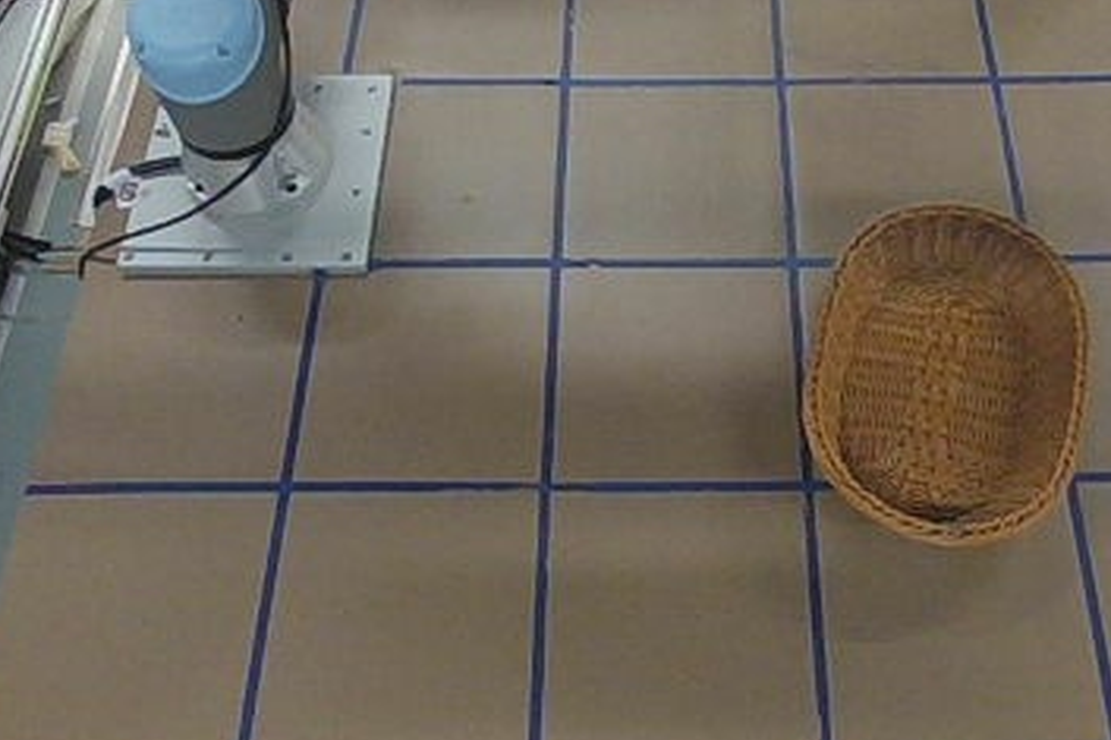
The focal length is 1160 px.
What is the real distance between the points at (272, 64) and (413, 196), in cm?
20.5
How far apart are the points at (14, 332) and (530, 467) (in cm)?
144.4
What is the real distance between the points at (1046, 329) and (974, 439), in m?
0.130
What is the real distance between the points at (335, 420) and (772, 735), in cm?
49.1
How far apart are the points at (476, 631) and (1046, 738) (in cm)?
48.3
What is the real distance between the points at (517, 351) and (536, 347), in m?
0.019
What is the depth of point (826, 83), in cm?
129.8
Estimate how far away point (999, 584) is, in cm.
101.5
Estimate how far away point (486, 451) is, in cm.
108.1
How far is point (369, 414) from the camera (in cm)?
109.9
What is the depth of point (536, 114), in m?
1.274
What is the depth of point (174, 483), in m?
1.062
